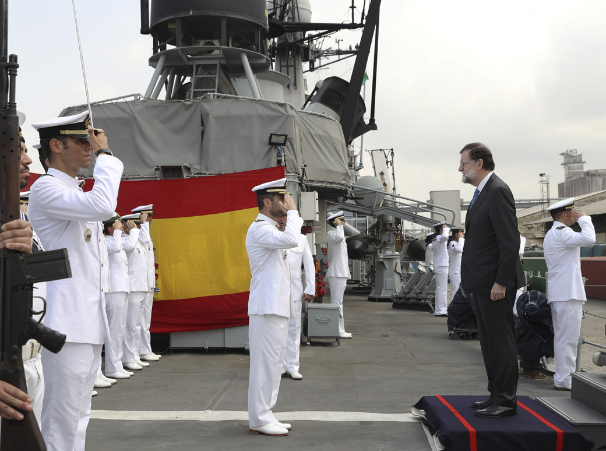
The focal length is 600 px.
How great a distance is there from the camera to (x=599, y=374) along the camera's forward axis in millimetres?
5094

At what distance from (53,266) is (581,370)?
566 cm

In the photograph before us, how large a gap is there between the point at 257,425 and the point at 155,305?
4.79m

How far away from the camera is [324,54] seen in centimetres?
2744

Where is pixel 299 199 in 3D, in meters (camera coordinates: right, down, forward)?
(-0.05, -0.43, 9.97)

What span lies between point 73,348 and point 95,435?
2210 millimetres

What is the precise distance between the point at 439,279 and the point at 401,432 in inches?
435

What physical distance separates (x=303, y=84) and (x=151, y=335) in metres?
14.4

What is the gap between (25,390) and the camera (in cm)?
208

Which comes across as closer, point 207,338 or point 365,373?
point 365,373

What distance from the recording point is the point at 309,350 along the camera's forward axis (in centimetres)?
963

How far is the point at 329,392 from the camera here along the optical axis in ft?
21.2

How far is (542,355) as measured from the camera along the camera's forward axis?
7.16 m

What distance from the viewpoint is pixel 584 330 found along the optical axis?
12.1 m

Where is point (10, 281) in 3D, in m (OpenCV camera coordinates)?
(-1.03, 0.20, 2.08)

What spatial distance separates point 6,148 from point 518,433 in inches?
149

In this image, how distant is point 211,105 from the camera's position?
1037cm

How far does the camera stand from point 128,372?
25.5 ft

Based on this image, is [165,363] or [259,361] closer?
[259,361]

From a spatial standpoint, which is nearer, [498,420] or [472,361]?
[498,420]

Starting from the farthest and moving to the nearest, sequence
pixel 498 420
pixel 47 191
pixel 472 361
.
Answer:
pixel 472 361 → pixel 498 420 → pixel 47 191

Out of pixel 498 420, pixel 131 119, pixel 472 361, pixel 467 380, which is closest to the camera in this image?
pixel 498 420

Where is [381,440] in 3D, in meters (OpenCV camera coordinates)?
(0.61, 1.67, 4.64)
